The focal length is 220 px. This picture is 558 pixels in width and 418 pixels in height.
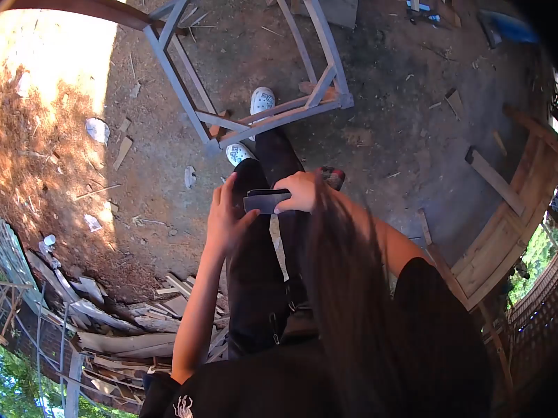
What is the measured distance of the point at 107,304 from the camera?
1.530 metres

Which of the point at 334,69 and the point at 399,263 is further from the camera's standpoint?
the point at 334,69

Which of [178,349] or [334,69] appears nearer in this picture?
[178,349]

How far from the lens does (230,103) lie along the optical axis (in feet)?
2.675

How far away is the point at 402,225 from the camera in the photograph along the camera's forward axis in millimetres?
1473

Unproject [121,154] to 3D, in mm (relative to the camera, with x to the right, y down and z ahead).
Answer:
(-770, -280, 823)

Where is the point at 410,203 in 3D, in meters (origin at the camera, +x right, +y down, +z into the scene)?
(0.969, -0.047, 1.355)

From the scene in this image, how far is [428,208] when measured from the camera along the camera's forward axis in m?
1.422

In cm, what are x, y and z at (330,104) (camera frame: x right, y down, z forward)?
(13.5, -26.4, 48.4)

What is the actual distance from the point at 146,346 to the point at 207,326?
209.1 centimetres

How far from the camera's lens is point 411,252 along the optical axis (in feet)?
0.881

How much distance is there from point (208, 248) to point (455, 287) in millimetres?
1822

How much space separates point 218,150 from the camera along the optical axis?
49.3cm

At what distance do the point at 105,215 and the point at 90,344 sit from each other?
153.2 cm

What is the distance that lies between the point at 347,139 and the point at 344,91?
578 millimetres

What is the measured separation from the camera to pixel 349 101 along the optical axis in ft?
1.565

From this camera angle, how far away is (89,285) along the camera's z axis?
1239 millimetres

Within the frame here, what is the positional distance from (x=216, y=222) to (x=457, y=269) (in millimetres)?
2333

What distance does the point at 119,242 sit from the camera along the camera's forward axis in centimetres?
115.1

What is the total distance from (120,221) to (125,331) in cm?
148.9
